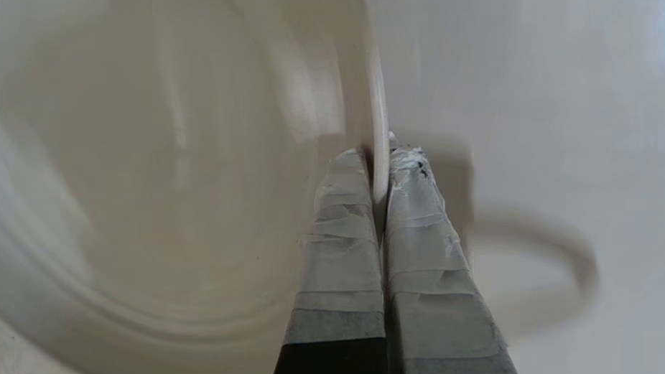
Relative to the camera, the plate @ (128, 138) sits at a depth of 21.1 centimeters.
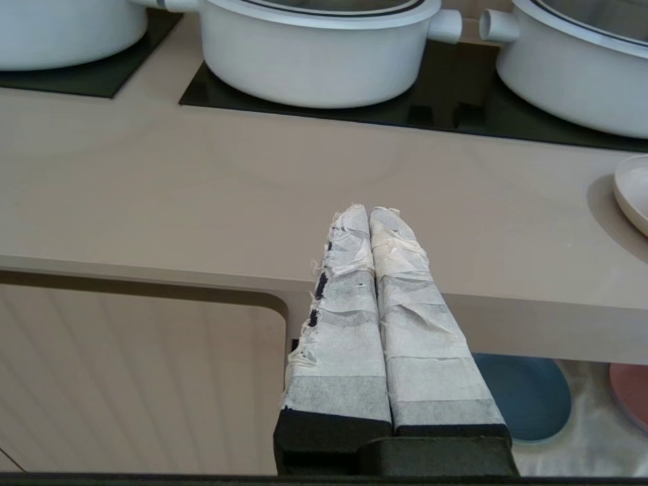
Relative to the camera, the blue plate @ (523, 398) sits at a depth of 76.1 centimeters.
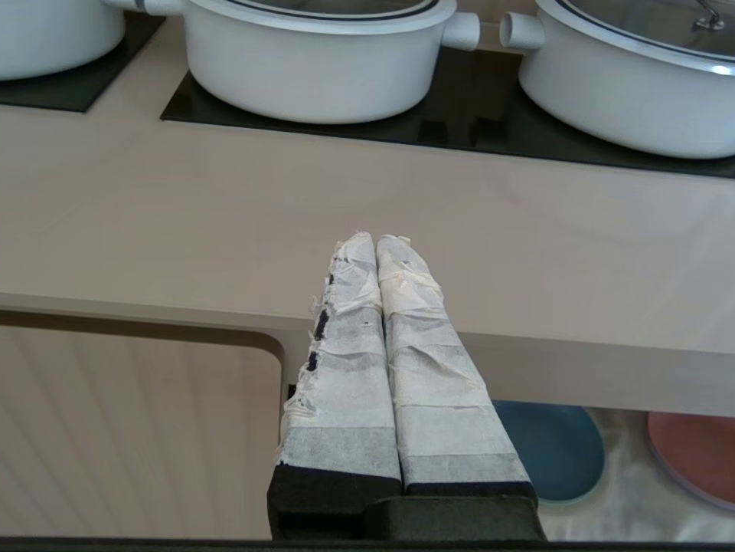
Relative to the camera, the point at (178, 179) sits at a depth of 46.2 centimeters.
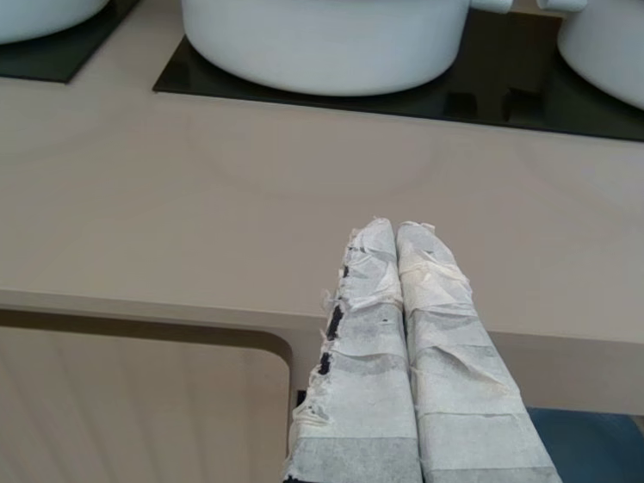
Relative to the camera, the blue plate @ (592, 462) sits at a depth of 74.1 centimeters.
